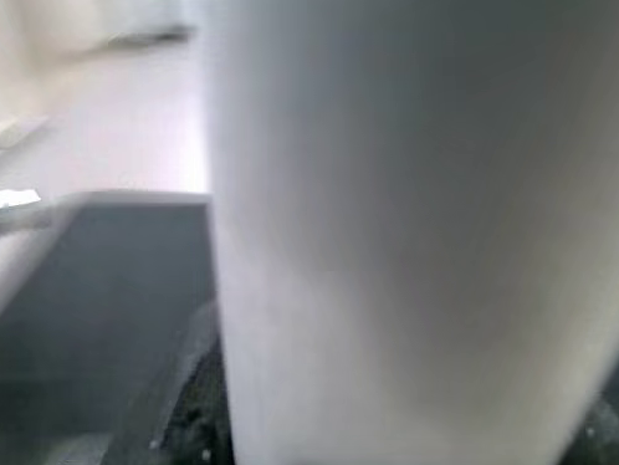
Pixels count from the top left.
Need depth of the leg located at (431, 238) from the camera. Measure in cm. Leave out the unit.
4.3
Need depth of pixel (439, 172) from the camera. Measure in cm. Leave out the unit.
4.1
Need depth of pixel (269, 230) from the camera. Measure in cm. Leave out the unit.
4.9
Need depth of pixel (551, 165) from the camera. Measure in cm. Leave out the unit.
4.0
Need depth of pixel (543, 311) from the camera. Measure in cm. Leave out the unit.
4.7
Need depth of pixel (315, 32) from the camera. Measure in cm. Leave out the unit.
3.9
